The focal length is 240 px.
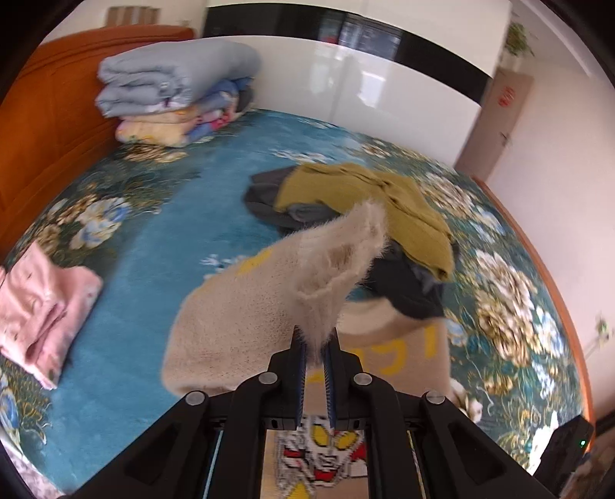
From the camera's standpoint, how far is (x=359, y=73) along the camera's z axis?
1.145m

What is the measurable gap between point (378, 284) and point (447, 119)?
1.697 meters

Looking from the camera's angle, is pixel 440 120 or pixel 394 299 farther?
pixel 440 120

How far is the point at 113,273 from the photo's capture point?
33.5 cm

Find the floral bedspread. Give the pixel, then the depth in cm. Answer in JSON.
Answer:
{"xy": [161, 215], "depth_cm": 46.0}

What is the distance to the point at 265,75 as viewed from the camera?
46.03 inches

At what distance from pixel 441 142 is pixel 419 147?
19.1 centimetres

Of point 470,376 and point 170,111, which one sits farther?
point 170,111

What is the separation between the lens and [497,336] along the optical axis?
412 millimetres

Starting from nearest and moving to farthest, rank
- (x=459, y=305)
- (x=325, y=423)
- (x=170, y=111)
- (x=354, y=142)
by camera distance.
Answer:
(x=325, y=423) → (x=459, y=305) → (x=170, y=111) → (x=354, y=142)

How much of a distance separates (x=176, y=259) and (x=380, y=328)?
1.256 feet

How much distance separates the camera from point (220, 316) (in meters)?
0.139

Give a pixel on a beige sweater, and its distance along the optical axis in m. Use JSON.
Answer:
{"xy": [246, 319], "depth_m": 0.134}

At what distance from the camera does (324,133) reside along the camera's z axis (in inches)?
41.32

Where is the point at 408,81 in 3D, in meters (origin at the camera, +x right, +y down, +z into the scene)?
(0.665, -1.290, 1.130)

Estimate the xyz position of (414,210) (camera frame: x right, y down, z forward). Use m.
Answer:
(0.194, -0.112, 0.402)

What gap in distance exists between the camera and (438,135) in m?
1.377

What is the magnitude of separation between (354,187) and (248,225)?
0.235m

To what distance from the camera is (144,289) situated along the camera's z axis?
0.336 meters
